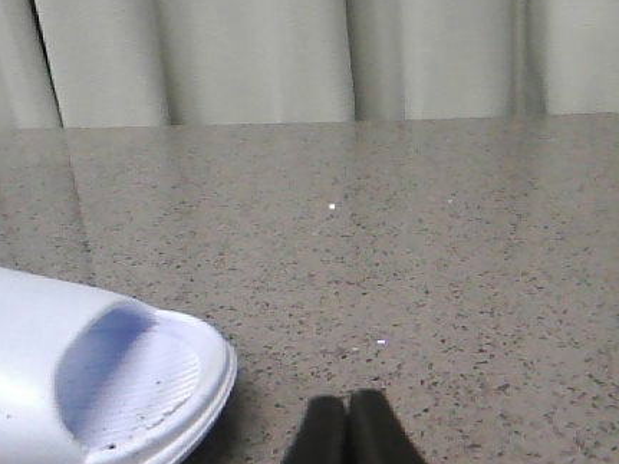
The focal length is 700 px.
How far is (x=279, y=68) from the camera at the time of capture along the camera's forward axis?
60.7cm

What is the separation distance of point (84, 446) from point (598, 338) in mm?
197

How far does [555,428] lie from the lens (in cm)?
23.2

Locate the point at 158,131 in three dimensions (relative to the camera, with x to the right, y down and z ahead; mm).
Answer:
(-131, -87, 625)

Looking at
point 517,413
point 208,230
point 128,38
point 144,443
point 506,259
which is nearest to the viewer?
point 144,443

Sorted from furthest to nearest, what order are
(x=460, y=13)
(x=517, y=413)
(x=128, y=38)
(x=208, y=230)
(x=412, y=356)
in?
(x=128, y=38)
(x=460, y=13)
(x=208, y=230)
(x=412, y=356)
(x=517, y=413)

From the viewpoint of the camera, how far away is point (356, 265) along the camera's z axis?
358mm

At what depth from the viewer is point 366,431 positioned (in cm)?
9.6

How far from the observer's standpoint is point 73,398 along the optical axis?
0.224 meters

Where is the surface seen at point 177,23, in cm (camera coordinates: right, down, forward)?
(-11.2, -17.7, 61.5)

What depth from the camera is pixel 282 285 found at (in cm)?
34.2

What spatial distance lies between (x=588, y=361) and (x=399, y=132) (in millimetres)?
335

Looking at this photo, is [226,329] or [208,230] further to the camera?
[208,230]

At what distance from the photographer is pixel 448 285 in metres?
0.330

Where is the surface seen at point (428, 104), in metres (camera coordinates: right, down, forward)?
(0.102, -0.109, 0.602)

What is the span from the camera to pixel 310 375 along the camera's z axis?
271mm

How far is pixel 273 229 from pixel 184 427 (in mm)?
208

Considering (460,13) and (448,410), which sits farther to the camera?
(460,13)

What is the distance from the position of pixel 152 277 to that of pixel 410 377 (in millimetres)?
155

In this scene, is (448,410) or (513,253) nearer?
(448,410)

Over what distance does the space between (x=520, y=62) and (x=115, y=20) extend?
33.9 centimetres

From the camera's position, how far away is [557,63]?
1.917 feet

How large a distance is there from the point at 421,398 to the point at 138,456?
0.102m
